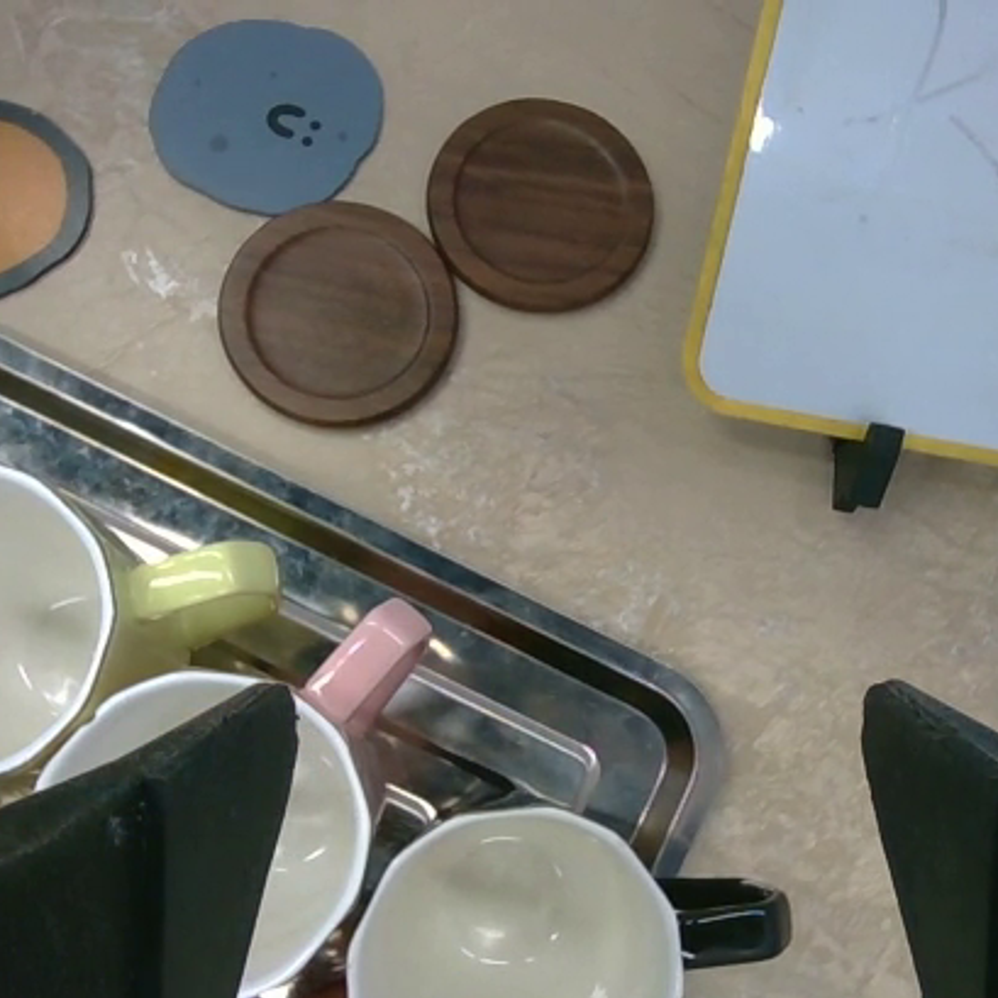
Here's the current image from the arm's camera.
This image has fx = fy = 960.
Q: Seen from the camera, does the pinkish-white cup located at 337,794 have to move closer or farther to get over to the dark brown coaster located at 538,184?
A: Farther
Q: Depth relative to the camera, the blue coaster located at 267,108 vs the pinkish-white cup located at 337,794: closer or farther?
A: Farther
Q: Quick question: does the dark brown coaster located at 538,184 need to move left to line up with the motionless gripper? True or false?
A: False
Q: If the goal is alignment with the blue coaster located at 267,108, is the correct sideways move for the gripper right or left?
A: Left
Q: Does the gripper have to shift right to be in line with the pinkish-white cup located at 337,794, which stays put? True or false?
A: False
